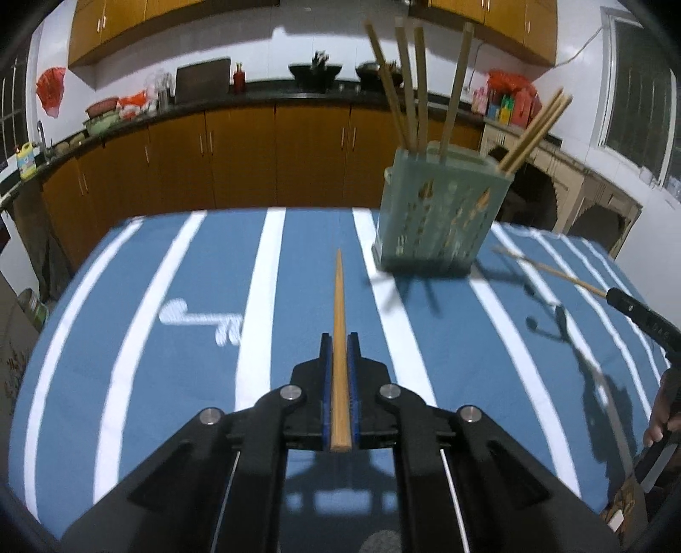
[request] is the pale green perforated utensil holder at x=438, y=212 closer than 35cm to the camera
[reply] yes
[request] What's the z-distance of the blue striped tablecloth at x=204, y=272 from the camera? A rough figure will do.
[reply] 28cm
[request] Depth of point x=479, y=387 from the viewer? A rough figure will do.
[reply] 20cm
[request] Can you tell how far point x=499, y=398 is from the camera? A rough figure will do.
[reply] 19cm
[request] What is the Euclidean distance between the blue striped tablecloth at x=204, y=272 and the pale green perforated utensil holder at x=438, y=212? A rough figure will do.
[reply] 27cm
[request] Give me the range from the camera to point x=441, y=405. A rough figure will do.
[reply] 19cm
